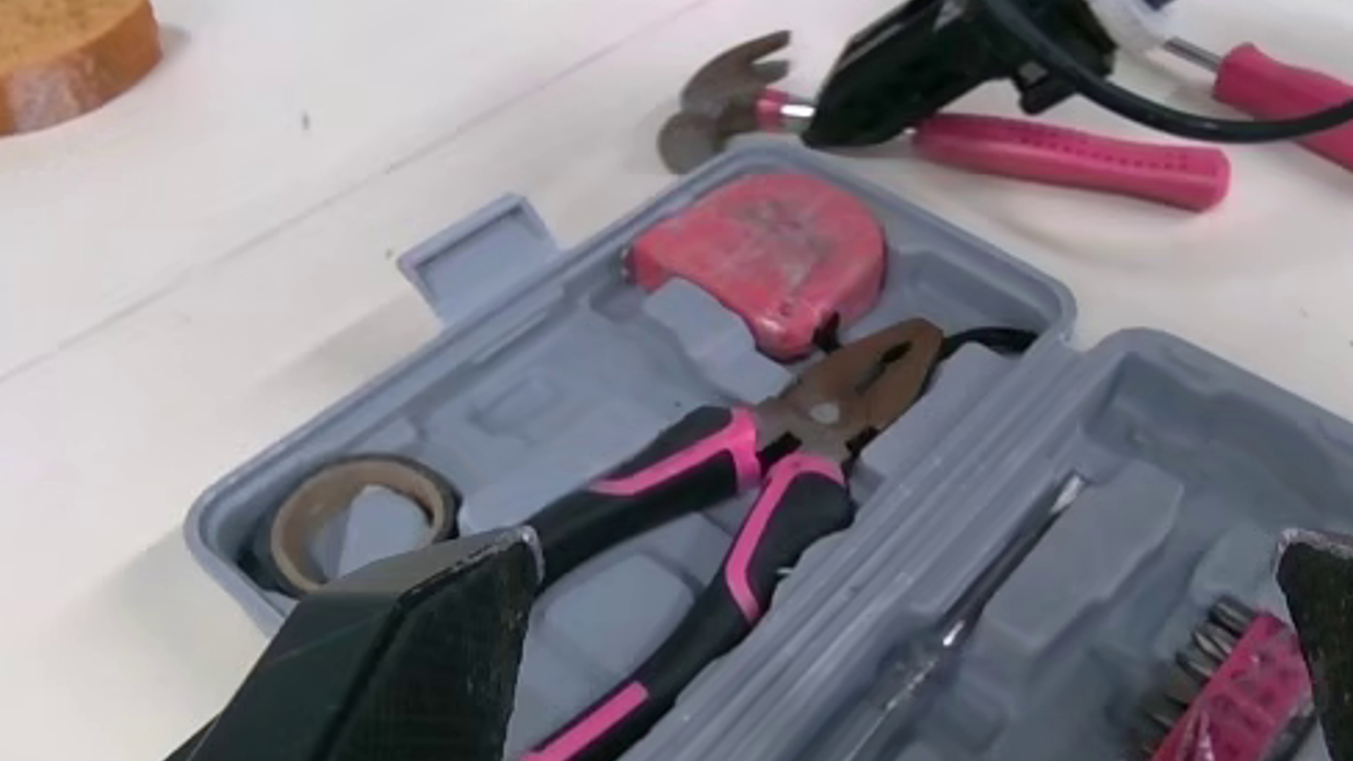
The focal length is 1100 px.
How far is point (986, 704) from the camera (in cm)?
22.5
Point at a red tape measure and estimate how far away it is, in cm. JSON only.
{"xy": [759, 261], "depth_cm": 29.3}
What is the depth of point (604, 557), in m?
0.24
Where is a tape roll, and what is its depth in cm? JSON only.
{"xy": [361, 513], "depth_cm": 24.8}
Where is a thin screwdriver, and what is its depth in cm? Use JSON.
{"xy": [895, 707], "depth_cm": 22.2}
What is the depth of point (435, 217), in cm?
33.0
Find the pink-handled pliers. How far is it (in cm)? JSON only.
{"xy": [792, 524], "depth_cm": 24.4}
